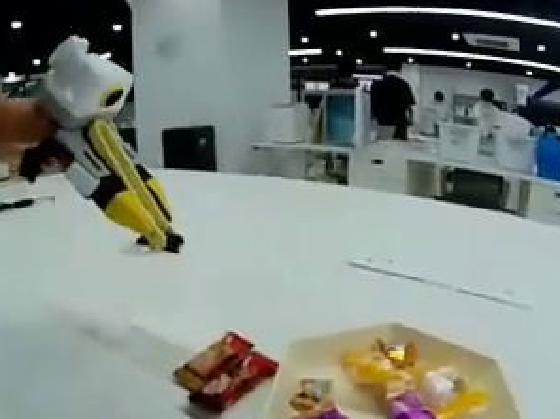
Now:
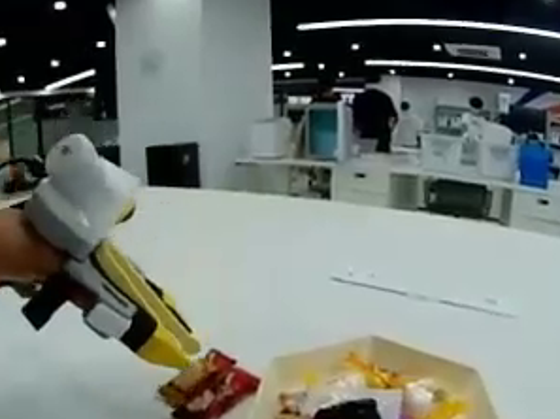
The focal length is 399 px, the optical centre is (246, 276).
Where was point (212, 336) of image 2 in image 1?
[229, 321]
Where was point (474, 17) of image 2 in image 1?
[493, 8]
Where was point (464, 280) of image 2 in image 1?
[482, 269]
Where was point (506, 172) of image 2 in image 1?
[523, 164]
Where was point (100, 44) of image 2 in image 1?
[116, 27]
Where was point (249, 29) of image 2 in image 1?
[267, 14]
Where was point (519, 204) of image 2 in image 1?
[536, 197]
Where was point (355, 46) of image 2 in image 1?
[373, 33]
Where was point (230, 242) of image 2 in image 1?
[247, 225]
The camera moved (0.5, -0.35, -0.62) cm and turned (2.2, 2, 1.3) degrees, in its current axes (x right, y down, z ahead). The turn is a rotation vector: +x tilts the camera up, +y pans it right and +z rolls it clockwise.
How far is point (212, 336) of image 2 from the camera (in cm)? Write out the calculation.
Match in image 1: (229, 321)
Lens distortion: small
Without the rotation = (229, 321) rotated by (-2.2, -2, -1.3) degrees = (216, 337)
Disparity in x = 216 - 212 = 4 px, too small to triangulate
Estimated depth ≈ 46.8 cm
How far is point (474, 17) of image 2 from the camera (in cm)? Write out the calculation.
Match in image 1: (493, 8)
Lens distortion: too large to triangulate
Estimated depth ≈ 357.9 cm
